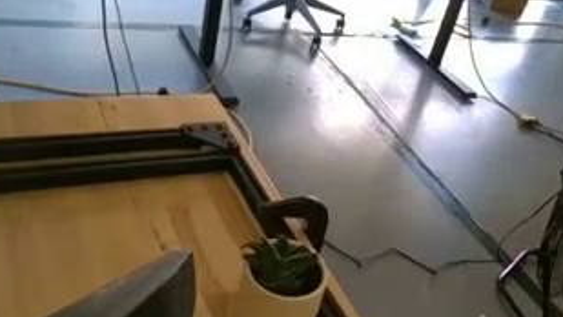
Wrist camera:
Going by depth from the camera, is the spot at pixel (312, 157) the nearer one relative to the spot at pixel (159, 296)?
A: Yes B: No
B
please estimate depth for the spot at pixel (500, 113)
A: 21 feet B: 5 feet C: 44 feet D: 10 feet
D
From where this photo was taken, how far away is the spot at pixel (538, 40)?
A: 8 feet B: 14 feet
B
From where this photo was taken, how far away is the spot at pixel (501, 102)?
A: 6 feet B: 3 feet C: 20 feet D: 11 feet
D
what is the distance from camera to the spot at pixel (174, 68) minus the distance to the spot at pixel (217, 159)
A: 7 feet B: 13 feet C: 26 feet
A
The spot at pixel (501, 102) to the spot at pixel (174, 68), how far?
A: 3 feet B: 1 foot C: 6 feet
C
